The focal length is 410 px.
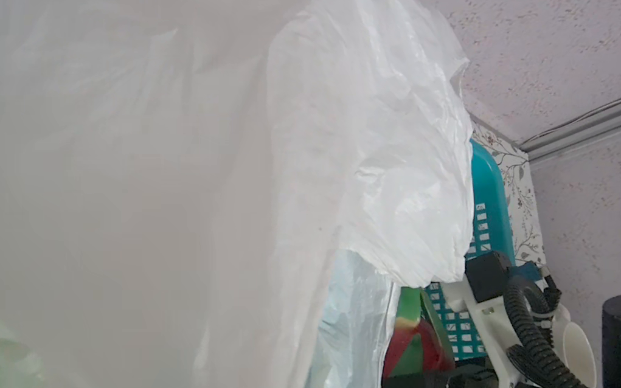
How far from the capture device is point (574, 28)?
24.82 inches

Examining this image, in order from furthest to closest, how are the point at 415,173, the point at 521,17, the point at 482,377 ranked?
the point at 521,17
the point at 482,377
the point at 415,173

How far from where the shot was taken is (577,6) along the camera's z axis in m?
0.603

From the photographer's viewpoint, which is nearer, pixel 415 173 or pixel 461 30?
pixel 415 173

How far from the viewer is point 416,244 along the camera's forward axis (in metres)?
0.165

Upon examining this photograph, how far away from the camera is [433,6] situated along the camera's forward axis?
1.906ft

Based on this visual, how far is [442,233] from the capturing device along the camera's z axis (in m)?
0.180

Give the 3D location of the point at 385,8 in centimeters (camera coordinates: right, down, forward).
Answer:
(2.4, -6.0, 15.7)

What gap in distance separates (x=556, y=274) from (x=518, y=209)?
0.172 m

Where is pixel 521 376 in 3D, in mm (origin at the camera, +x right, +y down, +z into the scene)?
(133, 112, 275)

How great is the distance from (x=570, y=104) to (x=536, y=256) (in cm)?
24.5

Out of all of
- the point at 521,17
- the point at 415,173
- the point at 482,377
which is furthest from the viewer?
the point at 521,17

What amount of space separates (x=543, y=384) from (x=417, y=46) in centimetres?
20.8

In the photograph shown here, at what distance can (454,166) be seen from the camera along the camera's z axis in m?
0.184

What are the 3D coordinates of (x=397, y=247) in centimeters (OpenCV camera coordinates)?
(3.0, 1.9, 15.3)

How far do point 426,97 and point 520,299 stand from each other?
18.0 cm

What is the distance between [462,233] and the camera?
7.61 inches

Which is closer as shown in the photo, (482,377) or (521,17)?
(482,377)

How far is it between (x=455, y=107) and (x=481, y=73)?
0.556 m

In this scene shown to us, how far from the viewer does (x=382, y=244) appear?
145 millimetres

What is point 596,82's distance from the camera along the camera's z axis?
28.24 inches

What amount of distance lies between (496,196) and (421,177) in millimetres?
334
